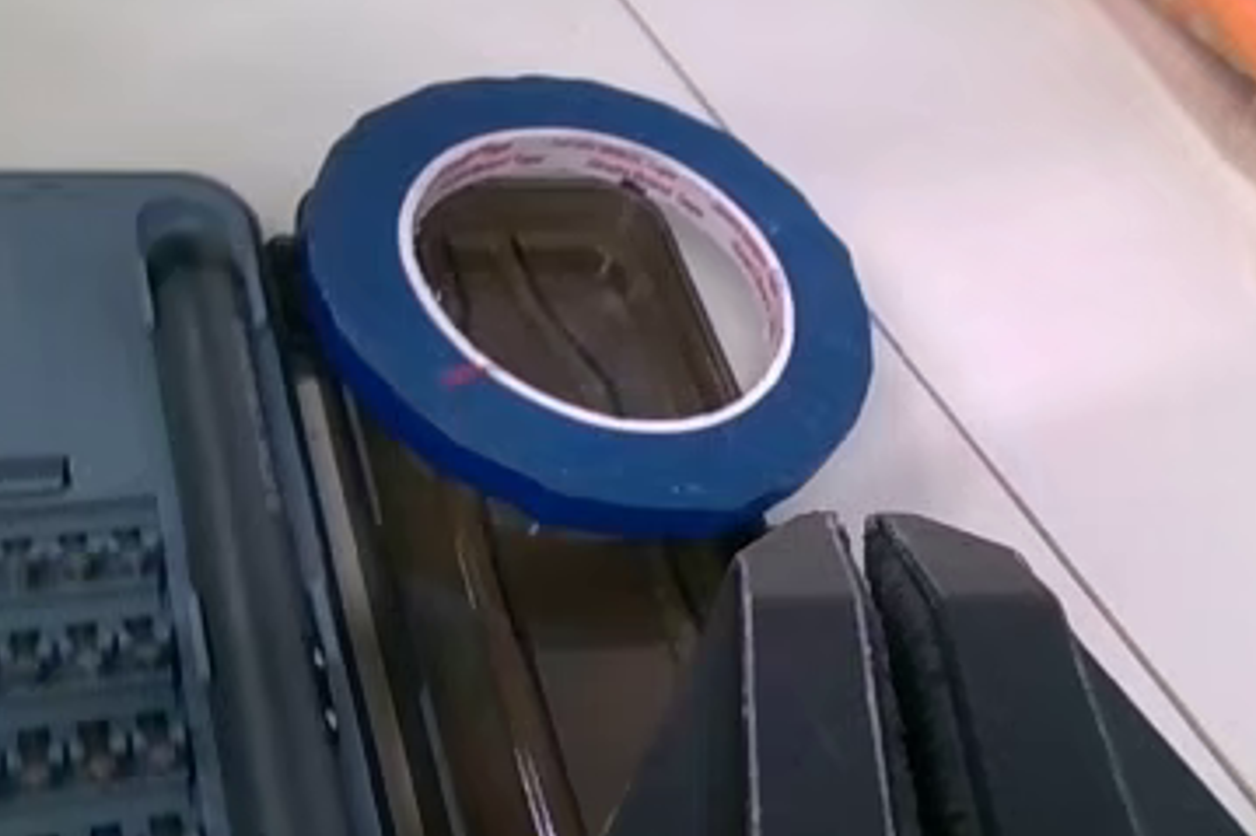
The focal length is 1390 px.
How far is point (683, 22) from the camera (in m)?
0.388
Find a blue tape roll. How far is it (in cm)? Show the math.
Position in the image: (697, 477)
Endpoints: (324, 172), (843, 432)
Size in pixels = √((843 − 324)² + (432 − 172)²) = 580 px
Physical size ≈ 11.3 cm
Distance = focal length × physical size ÷ size in pixels = 1390 × 11.3 ÷ 580 = 27.1 cm
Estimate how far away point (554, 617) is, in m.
0.240
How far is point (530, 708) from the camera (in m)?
0.228
